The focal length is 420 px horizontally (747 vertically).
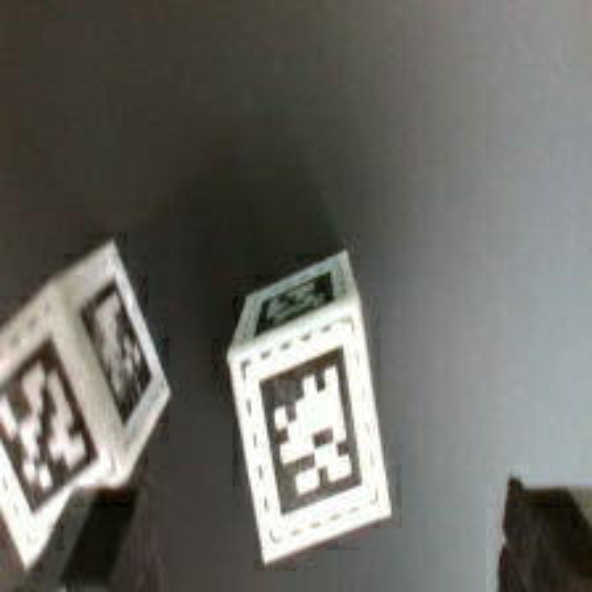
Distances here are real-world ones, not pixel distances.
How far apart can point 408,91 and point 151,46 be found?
0.228ft

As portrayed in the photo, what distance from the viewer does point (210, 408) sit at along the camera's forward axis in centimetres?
12.7

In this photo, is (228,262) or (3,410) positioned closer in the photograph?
(3,410)

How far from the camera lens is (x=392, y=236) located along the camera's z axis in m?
0.119

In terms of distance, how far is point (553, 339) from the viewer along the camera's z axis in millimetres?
121

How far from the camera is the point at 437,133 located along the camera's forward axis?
11.4 centimetres

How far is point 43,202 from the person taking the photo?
120mm

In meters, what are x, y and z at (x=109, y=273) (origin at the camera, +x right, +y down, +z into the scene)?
(-0.052, -0.003, 0.115)

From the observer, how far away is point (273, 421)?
9.5 centimetres

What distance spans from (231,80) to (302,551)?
83 millimetres

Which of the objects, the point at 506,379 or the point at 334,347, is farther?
the point at 506,379

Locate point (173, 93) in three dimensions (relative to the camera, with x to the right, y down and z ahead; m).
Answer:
(-0.035, -0.030, 0.115)

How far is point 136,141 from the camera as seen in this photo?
117 mm

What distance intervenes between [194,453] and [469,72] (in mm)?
100

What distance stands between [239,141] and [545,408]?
10.0 cm

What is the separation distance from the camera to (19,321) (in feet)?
0.304

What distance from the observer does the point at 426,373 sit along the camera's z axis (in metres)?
0.124

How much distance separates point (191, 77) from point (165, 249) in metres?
0.028

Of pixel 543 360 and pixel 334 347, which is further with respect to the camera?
pixel 543 360

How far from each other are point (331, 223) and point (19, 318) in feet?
0.253

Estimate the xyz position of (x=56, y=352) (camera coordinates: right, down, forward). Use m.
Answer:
(-0.055, 0.008, 0.094)
